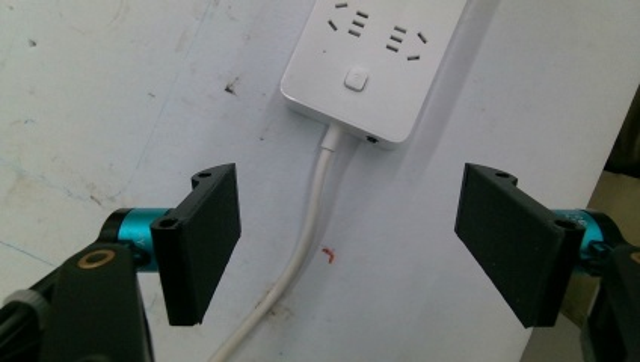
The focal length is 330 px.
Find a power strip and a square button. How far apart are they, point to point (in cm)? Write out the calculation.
Power strip: pixel (375, 41), depth ≈ 20.1 cm
Square button: pixel (356, 79), depth ≈ 19.9 cm
Offset in the image plane ≈ 2.7 cm
Depth offset = 20.1 - 19.9 = 0.2 cm
Straight-line distance = √(offset in the image plane² + depth offset²) = √(2.7² + 0.2²) = 2.7 cm
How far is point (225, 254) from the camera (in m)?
0.101
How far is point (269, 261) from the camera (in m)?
0.229
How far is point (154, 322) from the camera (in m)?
0.231
